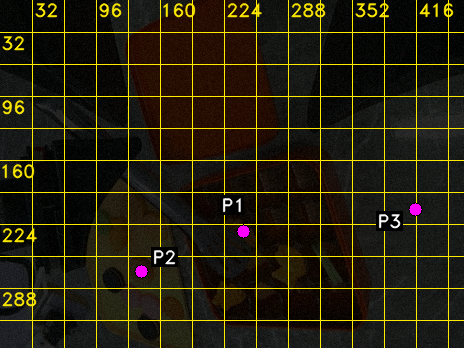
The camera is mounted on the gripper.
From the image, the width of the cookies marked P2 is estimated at 5 cm.
